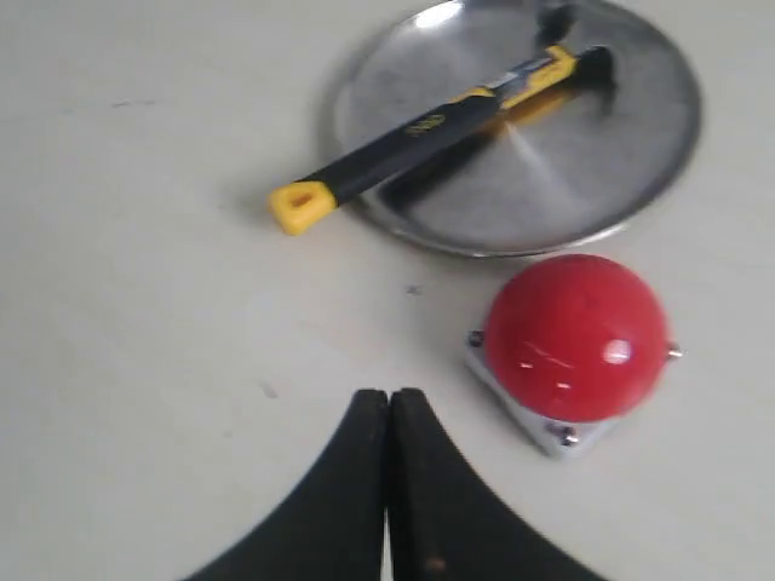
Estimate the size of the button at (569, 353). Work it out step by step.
Real span ~ 7.9 cm
Endpoints: (539, 414), (615, 262)
Span in the image = sqrt((615 - 539)**2 + (414 - 262)**2) = 170 px
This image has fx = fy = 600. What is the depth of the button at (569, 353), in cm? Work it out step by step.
Depth = focal length * real span / span in the image = 600 * 7.9 / 170 = 27.9 cm
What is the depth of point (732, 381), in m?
0.323
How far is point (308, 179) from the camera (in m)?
0.375
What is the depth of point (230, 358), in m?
0.372
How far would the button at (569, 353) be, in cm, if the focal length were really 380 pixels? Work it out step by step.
Depth = focal length * real span / span in the image = 380 * 7.9 / 170 = 17.7 cm
